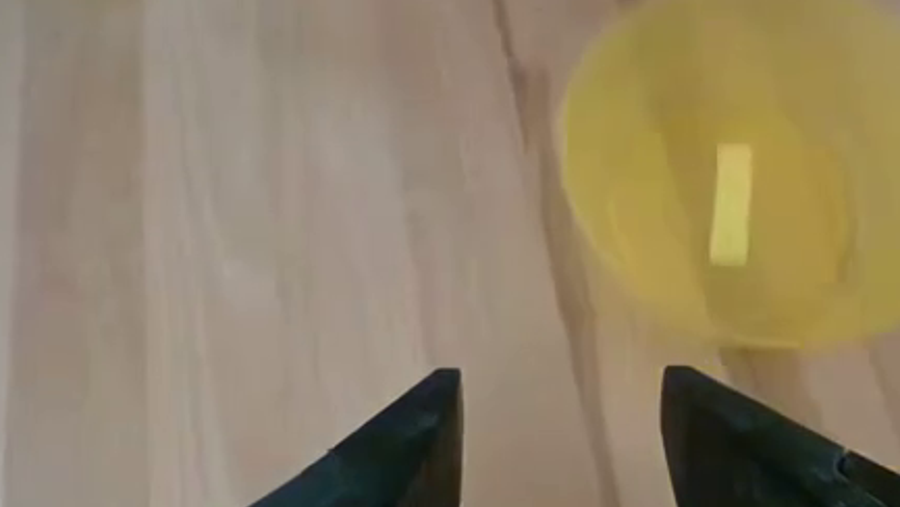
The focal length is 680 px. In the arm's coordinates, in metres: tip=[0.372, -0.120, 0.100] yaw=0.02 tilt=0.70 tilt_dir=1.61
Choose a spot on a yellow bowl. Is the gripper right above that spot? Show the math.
Yellow bowl: at (774, 154)
Going straight down, the gripper lands at: (547, 459)
Offset right in the image ≈ 0.080 m
Offset up in the image ≈ 0.101 m
Image right, in the arm's axes = (cos(yaw), sin(yaw)) = (cos(0.02), sin(0.02)) = (1.000, 0.020)
Image up, in the arm's axes = (-sin(yaw), cos(yaw)) = (-0.020, 1.000)
Move = offset right · image right + offset up · image up = 0.080 · (1.000, 0.020) + 0.101 · (-0.020, 1.000) = (0.078, 0.103) m
Target = tip + move = (0.372, -0.120) + (0.078, 0.103) = (0.450, -0.017) m
Distance to move = √(0.078² + 0.103²) = 0.129 m
Lined up (within 0.02 m)? 0.129 ≥ 0.02, so no
